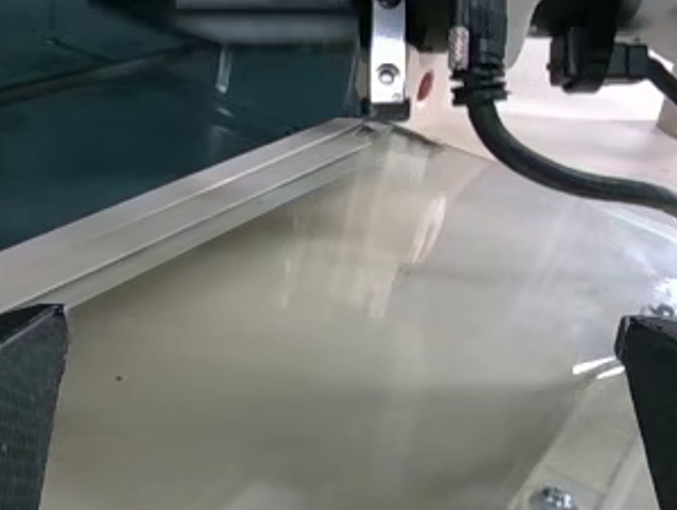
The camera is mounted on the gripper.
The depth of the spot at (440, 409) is 27.3 cm.
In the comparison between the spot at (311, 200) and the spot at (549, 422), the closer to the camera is the spot at (549, 422).
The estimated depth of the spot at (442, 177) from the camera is 41.0 cm.
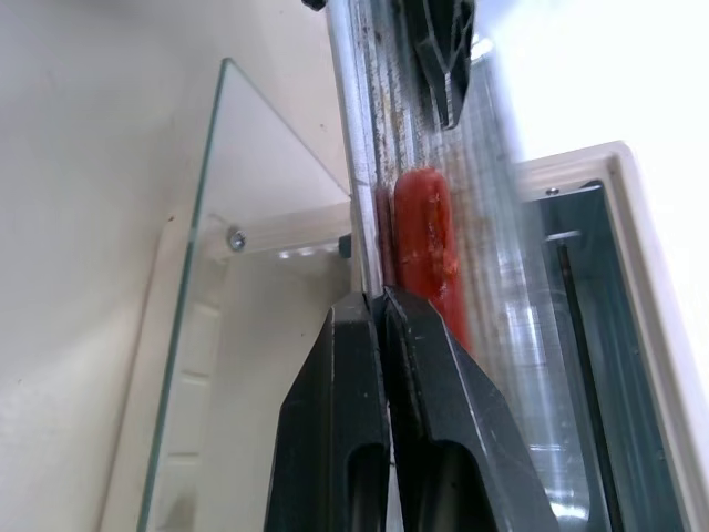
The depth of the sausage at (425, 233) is 10.4 cm.
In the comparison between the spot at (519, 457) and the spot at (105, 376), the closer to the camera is the spot at (519, 457).
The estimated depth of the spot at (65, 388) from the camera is 15.8 cm.
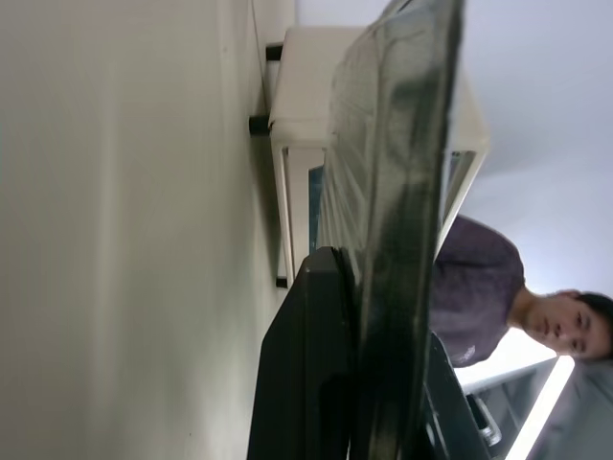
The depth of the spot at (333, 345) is 6.1 cm.
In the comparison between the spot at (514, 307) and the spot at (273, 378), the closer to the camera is the spot at (273, 378).
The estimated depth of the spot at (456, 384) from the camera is 6.5 cm.
